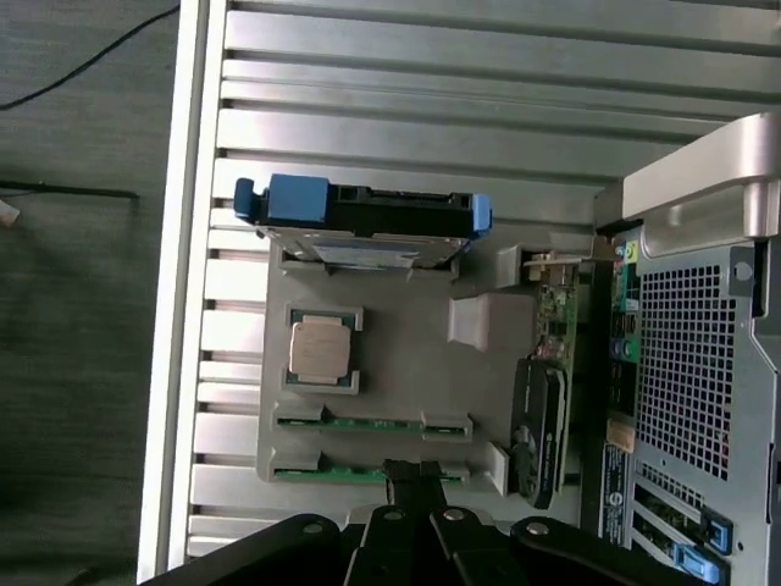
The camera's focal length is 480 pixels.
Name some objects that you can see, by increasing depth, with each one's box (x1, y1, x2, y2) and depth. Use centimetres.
silver computer case: [596, 114, 781, 586]; 27.3 cm
green RAM module: [275, 466, 462, 483]; 34.8 cm
green RAM module: [277, 416, 467, 436]; 35.0 cm

